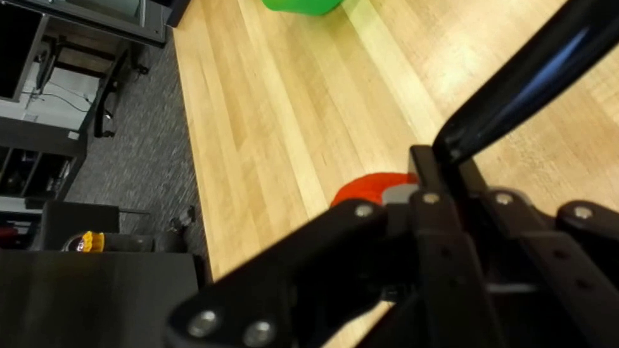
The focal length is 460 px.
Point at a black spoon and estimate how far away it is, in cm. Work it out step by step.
Location: (561, 52)
Opposite edges: (567, 0), (615, 46)
Apparent size = √((615 - 567)² + (46 - 0)²) = 66 px
True size ≈ 1.4 cm
Distance = focal length × true size / apparent size = 460 × 1.4 / 66 = 9.8 cm
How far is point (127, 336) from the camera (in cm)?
218.9
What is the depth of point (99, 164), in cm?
464.2
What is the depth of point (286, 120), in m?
0.47
